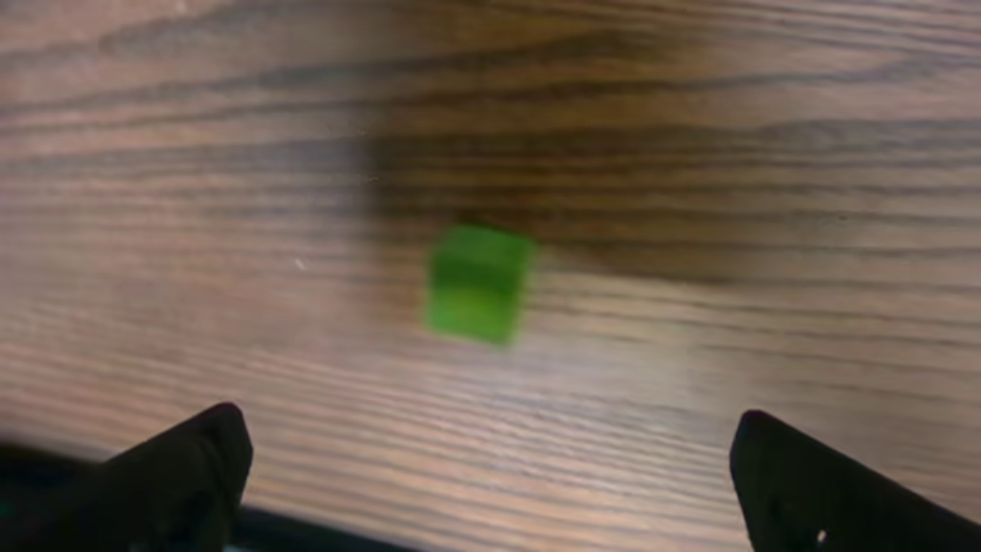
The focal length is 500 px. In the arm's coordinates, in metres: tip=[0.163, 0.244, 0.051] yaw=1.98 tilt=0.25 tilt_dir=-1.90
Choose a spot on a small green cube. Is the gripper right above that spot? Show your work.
Small green cube: pixel (479, 284)
Going straight down, the gripper lands at: (531, 307)
Gap right in the picture ≈ -0.013 m
Gap up in the picture ≈ 0.015 m
Picture right, in the arm's axes = (cos(yaw), sin(yaw)) = (cos(1.98), sin(1.98)) = (-0.398, 0.917)
Picture up, in the arm's axes = (-sin(yaw), cos(yaw)) = (-0.917, -0.398)
Move = gap right × picture right + gap up × picture up = -0.013 × (-0.398, 0.917) + 0.015 × (-0.917, -0.398) = (-0.009, -0.018) m
Goal = tip + move = (0.163, 0.244) + (-0.009, -0.018) = (0.154, 0.226) m
Length of the move = √((-0.009)² + (-0.018)²) = 0.02012 m
Lined up (within 0.02 m)? 0.02012 ≥ 0.02, so no
